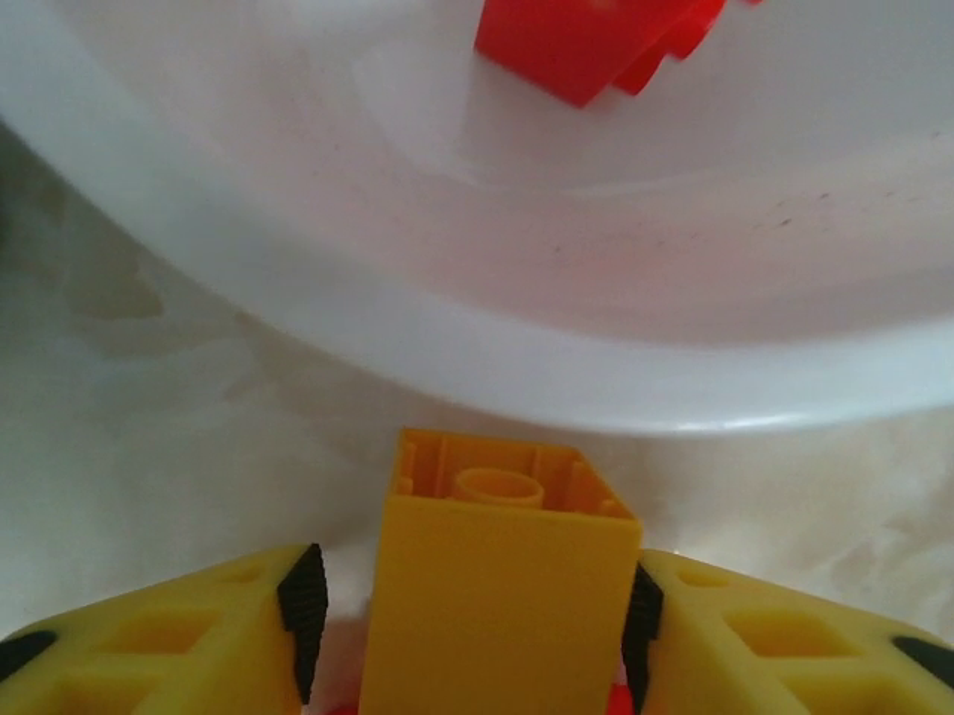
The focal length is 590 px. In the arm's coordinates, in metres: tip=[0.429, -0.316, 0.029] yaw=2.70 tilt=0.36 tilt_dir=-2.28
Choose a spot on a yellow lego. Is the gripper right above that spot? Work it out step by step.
Yellow lego: pixel (509, 551)
Spot straight below the gripper: (472, 576)
Error right in the picture ≈ 0.002 m
Error up in the picture ≈ 0.014 m
Picture right, in the arm's axes = (cos(yaw), sin(yaw)) = (cos(2.70), sin(2.70)) = (-0.904, 0.427)
Picture up, in the arm's axes = (-sin(yaw), cos(yaw)) = (-0.427, -0.904)
Move = error right × picture right + error up × picture up = 0.002 × (-0.904, 0.427) + 0.014 × (-0.427, -0.904) = (-0.008, -0.012) m
Goal = tip + move = (0.429, -0.316) + (-0.008, -0.012) = (0.421, -0.328) m
Distance to move = √((-0.008)² + (-0.012)²) = 0.014 m
Lined up (within 0.02 m)? 0.014 < 0.02, so yes
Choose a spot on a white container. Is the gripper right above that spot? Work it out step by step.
White container: pixel (713, 252)
Spot straight below the gripper: (472, 576)
Error right in the picture ≈ 0.041 m
Error up in the picture ≈ 0.053 m
Picture right, in the arm's axes = (cos(yaw), sin(yaw)) = (cos(2.70), sin(2.70)) = (-0.904, 0.427)
Picture up, in the arm's axes = (-sin(yaw), cos(yaw)) = (-0.427, -0.904)
Move = error right × picture right + error up × picture up = 0.041 × (-0.904, 0.427) + 0.053 × (-0.427, -0.904) = (-0.060, -0.030) m
Goal = tip + move = (0.429, -0.316) + (-0.060, -0.030) = (0.369, -0.346) m
Distance to move = √((-0.060)² + (-0.030)²) = 0.067 m
Lined up (within 0.02 m)? 0.067 ≥ 0.02, so no
